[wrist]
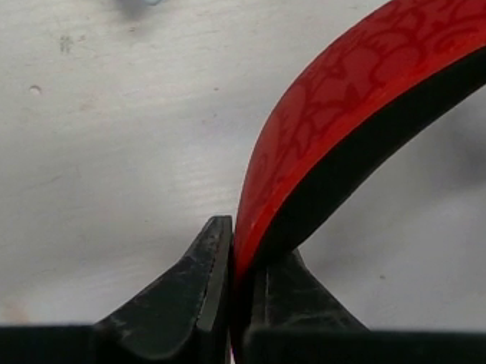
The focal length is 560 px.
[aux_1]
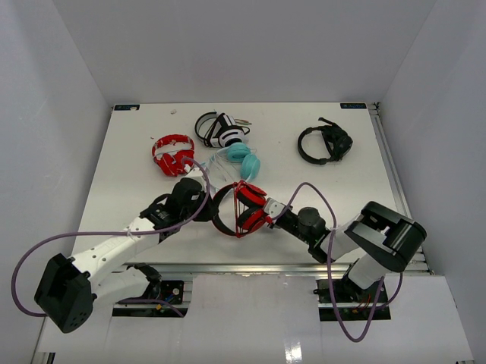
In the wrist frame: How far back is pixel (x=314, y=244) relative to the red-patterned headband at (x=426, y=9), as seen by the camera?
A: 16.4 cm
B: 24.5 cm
A
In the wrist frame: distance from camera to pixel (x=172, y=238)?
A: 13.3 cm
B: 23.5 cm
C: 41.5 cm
B
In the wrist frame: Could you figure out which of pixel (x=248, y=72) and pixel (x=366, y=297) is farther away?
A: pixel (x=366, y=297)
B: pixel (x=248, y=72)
A
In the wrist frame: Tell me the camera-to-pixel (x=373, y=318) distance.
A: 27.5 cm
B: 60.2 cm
A
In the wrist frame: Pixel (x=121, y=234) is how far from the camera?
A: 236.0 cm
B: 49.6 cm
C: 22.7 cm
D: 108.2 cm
C
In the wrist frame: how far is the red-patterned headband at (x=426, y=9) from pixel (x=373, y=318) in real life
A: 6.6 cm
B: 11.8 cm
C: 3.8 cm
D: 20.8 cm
D
